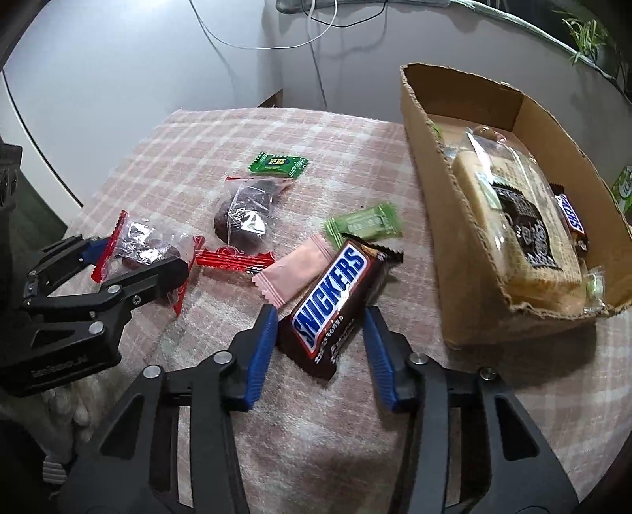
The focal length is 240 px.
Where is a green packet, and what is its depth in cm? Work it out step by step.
Location: (378, 222)
Opposite edges: (326, 232), (398, 218)
Apparent span = √((398 − 326)² + (232 − 218)²) = 73 px
Real span ≈ 4.8 cm
Depth = focal length × real span / apparent span = 240 × 4.8 / 73 = 15.8 cm
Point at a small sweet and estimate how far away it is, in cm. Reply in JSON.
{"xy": [312, 334], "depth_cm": 10.8}
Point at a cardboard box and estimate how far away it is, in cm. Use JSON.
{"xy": [479, 313], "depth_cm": 7.4}
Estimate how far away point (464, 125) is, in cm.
21.0
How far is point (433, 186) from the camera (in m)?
0.124
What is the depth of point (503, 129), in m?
0.208
